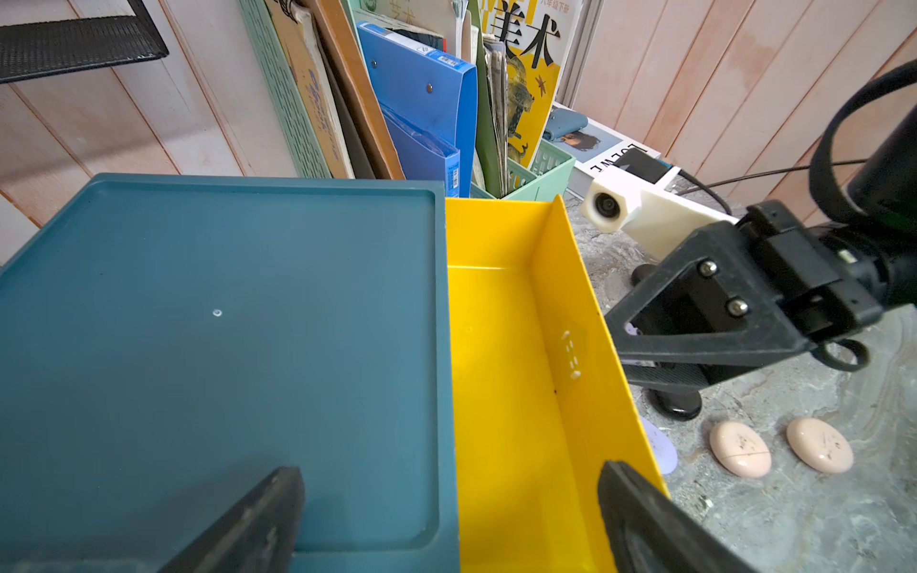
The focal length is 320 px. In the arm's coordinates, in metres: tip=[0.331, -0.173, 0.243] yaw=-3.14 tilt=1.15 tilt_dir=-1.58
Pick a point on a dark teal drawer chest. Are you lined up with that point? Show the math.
Dark teal drawer chest: pixel (213, 317)
Going straight down, the gripper lands at: (450, 481)
Error right in the image ≈ -0.103 m
Error up in the image ≈ 0.059 m
Image right, in the arm's axes = (cos(yaw), sin(yaw)) = (cos(-3.14), sin(-3.14)) = (-1.000, -0.002)
Image up, in the arm's axes = (-sin(yaw), cos(yaw)) = (0.002, -1.000)
Move = error right * image right + error up * image up = -0.103 * (-1.000, -0.002) + 0.059 * (0.002, -1.000) = (0.103, -0.059) m
New position = tip + move = (0.331, -0.173) + (0.103, -0.059) = (0.434, -0.232) m
Distance to move = sqrt(0.103^2 + (-0.059)^2) = 0.119 m
Lined up (within 0.02 m)? 0.119 >= 0.02, so no
